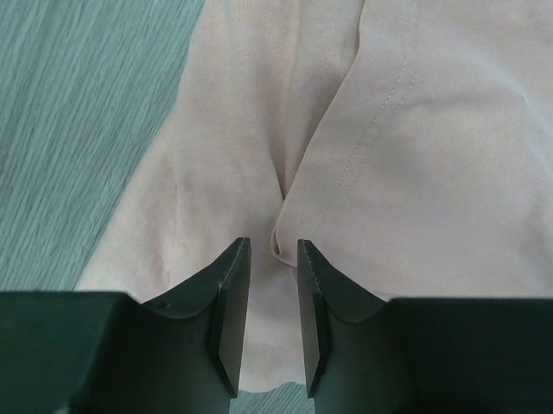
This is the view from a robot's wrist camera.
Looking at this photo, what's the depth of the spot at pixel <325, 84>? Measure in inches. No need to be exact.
Around 6 in.
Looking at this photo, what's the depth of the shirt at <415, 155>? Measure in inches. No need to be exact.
Around 6 in.
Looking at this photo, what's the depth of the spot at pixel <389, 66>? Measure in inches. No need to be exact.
Around 6 in.
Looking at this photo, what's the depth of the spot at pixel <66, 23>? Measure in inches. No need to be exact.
Around 6 in.
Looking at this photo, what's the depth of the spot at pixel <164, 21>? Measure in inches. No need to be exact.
Around 6 in.
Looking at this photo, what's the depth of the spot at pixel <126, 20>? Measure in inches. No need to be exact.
Around 6 in.
